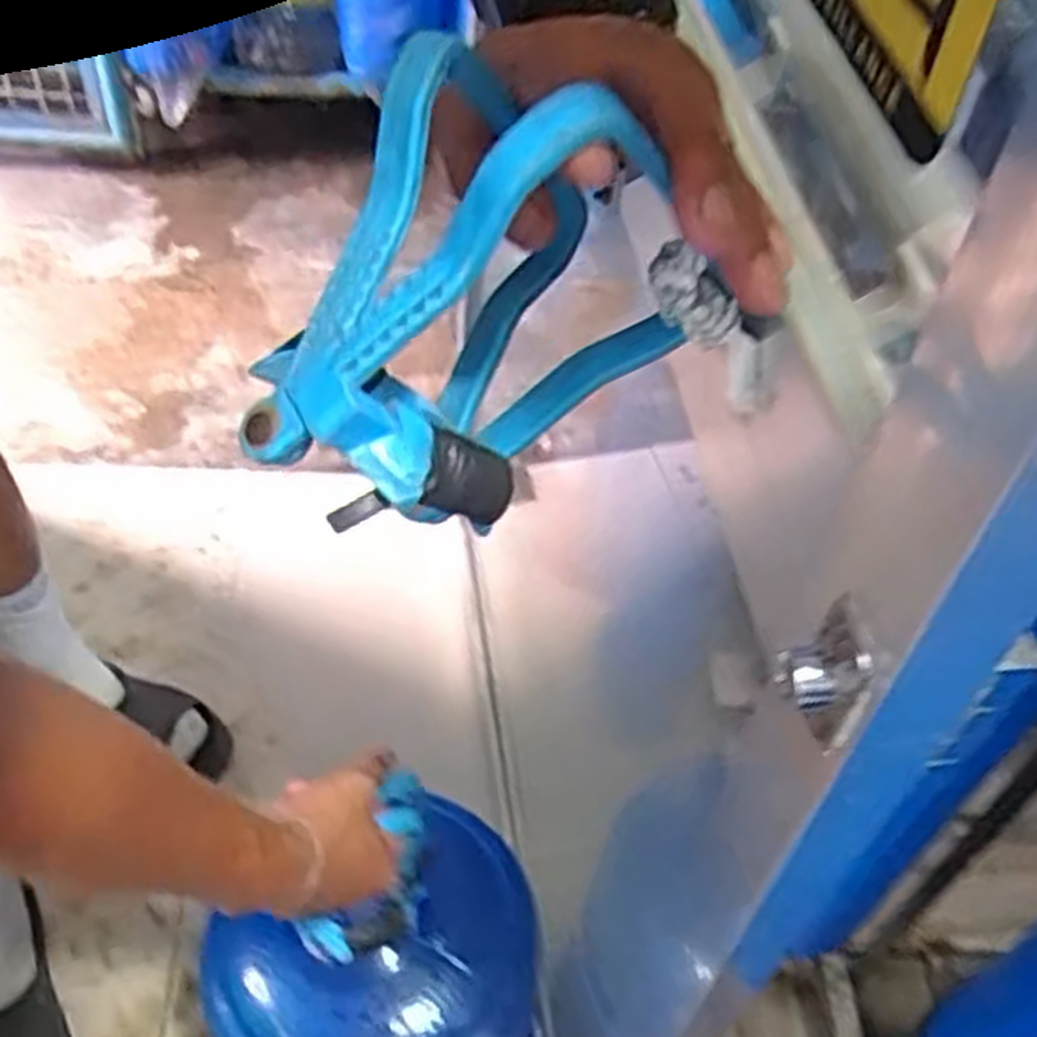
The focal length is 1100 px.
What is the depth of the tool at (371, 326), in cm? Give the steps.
Opposite edges: (572, 87), (364, 522)
True size across the view ≈ 13.5 cm
Size in the image = √((572 − 364)² + (522 − 87)²) = 482 px
Distance = focal length × true size ÷ size in the image = 1100 × 13.5 ÷ 482 = 30.8 cm
